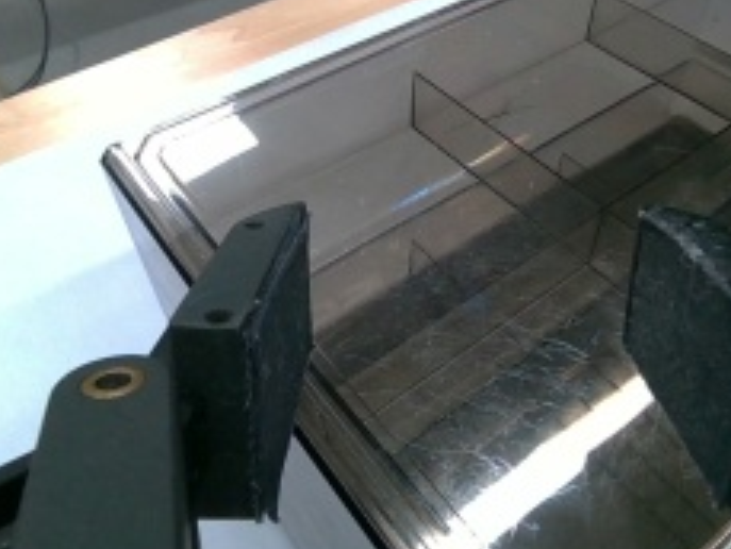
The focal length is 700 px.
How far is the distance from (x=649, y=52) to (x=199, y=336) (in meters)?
0.186

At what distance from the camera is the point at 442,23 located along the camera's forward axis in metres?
0.176

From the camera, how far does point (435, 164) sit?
0.656 ft

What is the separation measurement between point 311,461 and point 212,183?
8.1cm

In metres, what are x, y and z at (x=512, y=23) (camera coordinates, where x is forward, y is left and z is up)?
(0.191, -0.041, 0.071)

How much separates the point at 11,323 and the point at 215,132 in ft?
0.449

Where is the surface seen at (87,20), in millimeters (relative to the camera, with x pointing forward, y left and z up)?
(1662, 659, 605)

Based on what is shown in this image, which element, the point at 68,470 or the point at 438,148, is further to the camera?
the point at 438,148

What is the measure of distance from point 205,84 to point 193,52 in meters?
0.033

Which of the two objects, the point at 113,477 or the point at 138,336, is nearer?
the point at 113,477

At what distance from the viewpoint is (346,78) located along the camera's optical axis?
16.6cm

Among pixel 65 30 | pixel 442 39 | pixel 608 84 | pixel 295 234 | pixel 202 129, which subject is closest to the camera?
pixel 295 234

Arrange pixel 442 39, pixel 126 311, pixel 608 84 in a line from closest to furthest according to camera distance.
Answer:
pixel 442 39, pixel 608 84, pixel 126 311

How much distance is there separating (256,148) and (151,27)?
164.0 cm

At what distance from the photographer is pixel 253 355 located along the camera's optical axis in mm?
74

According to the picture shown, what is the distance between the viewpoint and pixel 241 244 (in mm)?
92

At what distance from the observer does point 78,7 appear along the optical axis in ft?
5.572

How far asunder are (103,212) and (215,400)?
22.3 cm

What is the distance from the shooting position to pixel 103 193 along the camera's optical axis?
0.930 feet

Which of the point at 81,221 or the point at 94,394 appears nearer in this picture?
the point at 94,394

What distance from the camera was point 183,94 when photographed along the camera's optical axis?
1.165 ft

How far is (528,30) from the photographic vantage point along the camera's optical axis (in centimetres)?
19.6

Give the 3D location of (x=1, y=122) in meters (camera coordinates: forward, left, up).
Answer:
(0.348, 0.179, 0.075)
